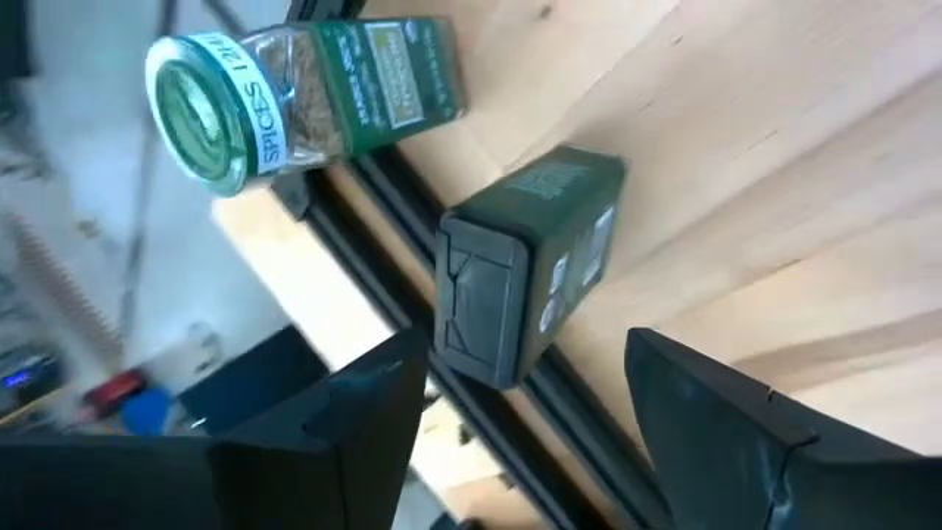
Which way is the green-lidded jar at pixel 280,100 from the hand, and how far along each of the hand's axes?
Left: 0.066 m / up: 0.055 m / forward: 0.046 m.
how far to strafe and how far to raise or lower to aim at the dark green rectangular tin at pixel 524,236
Right: 0.002 m / up: 0.024 m.
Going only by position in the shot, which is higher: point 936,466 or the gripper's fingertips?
The gripper's fingertips.
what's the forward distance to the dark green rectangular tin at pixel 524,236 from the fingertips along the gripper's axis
0.014 m.
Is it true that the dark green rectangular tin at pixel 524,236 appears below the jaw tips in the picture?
No.
